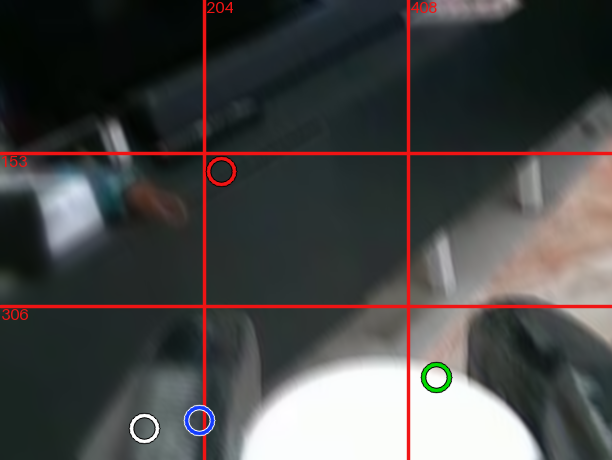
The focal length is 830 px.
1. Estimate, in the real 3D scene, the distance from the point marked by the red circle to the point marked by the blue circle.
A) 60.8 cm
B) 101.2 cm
B) 101.2 cm
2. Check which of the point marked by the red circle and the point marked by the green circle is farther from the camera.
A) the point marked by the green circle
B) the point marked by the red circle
B) the point marked by the red circle
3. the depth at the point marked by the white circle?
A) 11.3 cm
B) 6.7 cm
B) 6.7 cm
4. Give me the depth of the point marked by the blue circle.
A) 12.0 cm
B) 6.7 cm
B) 6.7 cm
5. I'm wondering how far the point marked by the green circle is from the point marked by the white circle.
2.9 cm
